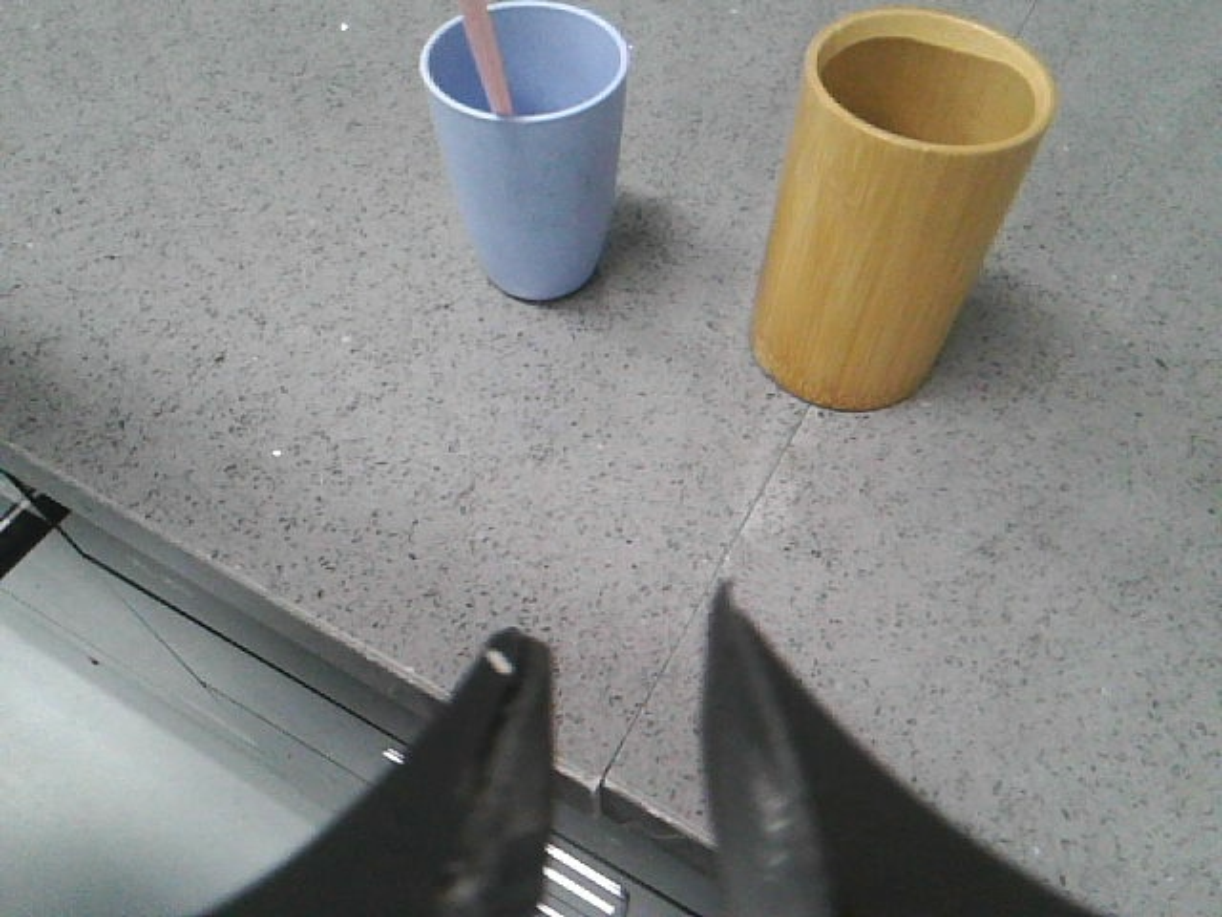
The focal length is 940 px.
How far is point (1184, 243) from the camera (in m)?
0.46
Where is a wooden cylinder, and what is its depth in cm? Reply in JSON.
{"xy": [927, 109], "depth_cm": 35.5}
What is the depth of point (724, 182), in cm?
48.1
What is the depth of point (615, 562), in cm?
35.2
